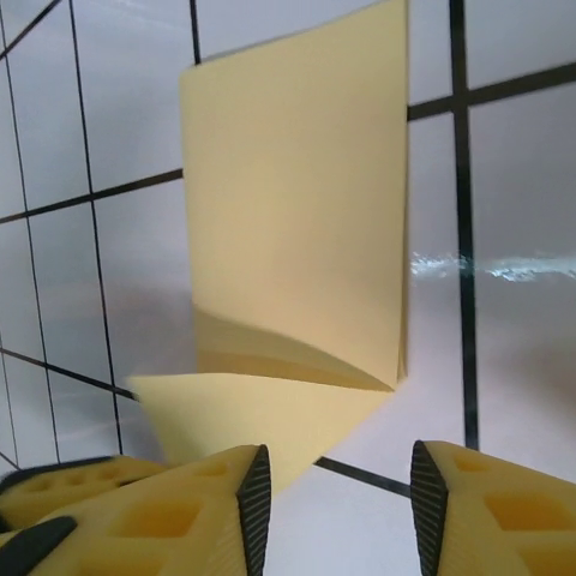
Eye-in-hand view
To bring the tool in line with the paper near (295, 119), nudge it left.
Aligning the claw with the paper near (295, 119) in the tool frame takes 1 cm to the left and 6 cm up.
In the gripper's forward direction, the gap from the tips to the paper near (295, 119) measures 8 cm.
